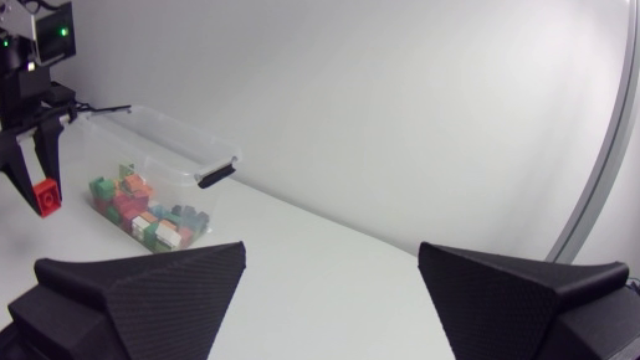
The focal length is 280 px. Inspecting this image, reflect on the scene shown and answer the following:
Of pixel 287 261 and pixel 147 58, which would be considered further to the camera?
pixel 147 58

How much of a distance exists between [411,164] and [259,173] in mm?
421

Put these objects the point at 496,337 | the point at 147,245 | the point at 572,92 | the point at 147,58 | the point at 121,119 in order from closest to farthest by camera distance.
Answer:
1. the point at 496,337
2. the point at 147,245
3. the point at 121,119
4. the point at 572,92
5. the point at 147,58

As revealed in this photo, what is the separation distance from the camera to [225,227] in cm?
56.3

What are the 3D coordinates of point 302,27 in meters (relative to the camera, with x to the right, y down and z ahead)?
(-0.049, -0.393, 0.656)

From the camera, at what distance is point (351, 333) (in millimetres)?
413

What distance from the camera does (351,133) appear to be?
71.8 centimetres

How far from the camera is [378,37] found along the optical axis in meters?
0.636

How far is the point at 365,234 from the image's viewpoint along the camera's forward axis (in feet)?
2.602

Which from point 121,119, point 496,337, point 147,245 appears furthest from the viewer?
point 121,119

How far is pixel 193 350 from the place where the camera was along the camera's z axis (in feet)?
0.211

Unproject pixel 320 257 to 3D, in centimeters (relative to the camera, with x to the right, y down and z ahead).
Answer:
(-0.1, 16.6, 59.0)

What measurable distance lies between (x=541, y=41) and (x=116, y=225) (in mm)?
1113

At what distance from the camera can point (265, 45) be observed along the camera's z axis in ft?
2.242

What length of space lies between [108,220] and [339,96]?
23.55 inches

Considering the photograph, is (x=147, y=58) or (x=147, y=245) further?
(x=147, y=58)

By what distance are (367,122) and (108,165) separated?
58.7cm

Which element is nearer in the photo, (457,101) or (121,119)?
(121,119)

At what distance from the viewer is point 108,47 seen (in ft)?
2.459

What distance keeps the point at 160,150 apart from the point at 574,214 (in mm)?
953

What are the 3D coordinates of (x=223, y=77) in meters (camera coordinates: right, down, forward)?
(-0.275, -0.286, 0.726)

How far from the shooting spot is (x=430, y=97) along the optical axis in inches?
25.92

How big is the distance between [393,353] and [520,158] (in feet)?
2.056
